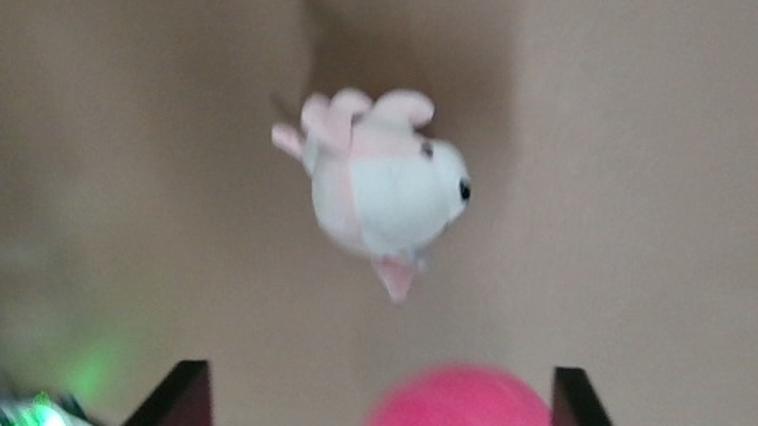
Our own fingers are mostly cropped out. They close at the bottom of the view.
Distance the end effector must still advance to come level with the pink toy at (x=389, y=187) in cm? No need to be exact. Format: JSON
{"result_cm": 28}
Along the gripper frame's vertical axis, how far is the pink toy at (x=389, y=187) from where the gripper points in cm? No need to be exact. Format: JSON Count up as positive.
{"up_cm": 3}
